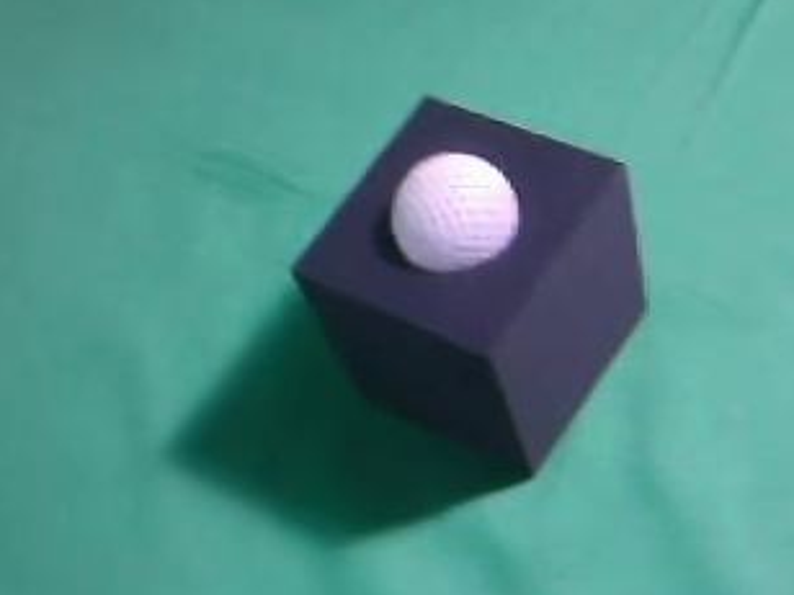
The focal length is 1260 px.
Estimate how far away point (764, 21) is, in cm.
53.0
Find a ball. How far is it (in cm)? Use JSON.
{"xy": [455, 212], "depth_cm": 38.9}
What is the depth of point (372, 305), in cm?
39.7
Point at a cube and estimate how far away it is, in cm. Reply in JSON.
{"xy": [475, 318], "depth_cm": 38.5}
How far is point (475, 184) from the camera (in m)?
0.392
